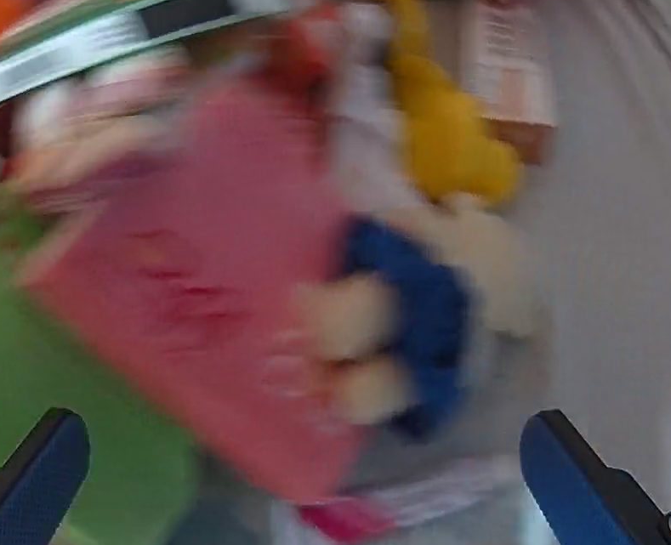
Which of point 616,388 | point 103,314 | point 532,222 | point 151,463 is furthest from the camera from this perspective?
point 532,222

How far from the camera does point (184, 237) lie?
6.07 inches

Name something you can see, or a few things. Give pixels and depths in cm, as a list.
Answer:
- blue-white plush (435, 326): 17.2 cm
- yellow plush (444, 114): 26.3 cm
- pink box (214, 275): 15.8 cm
- pink tube (393, 505): 20.2 cm

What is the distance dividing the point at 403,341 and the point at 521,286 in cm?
10.0

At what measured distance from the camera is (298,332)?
17.1 centimetres

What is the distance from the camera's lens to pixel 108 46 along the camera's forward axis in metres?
0.18

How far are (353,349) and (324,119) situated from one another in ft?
0.39

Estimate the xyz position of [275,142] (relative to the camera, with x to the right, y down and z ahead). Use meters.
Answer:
(-0.021, -0.046, 0.180)

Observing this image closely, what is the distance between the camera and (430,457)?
213 millimetres

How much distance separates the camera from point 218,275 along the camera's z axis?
0.522 ft

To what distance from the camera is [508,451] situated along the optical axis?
0.21m

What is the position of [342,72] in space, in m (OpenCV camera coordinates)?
(0.004, -0.101, 0.254)

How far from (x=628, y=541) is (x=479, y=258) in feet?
0.57

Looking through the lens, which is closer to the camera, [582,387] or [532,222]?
[582,387]

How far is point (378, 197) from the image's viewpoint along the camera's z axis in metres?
0.23

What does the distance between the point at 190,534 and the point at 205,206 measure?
14.9 centimetres

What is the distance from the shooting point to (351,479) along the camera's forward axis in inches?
8.42

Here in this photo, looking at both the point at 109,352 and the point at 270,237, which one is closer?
the point at 109,352
